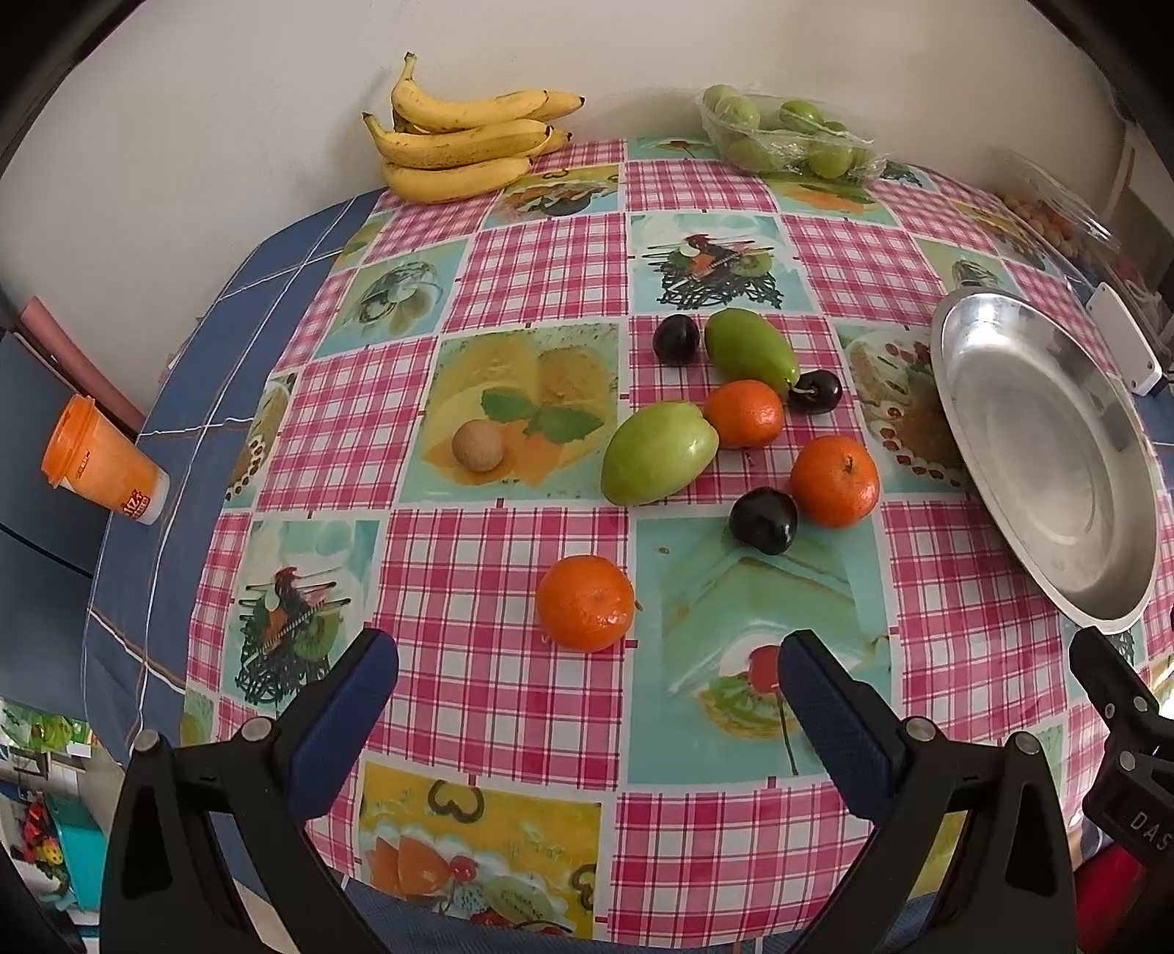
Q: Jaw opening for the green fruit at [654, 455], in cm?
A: 3.5 cm.
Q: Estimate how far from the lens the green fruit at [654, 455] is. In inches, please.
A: 6.9 in.
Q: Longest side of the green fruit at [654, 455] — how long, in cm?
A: 5.2 cm.
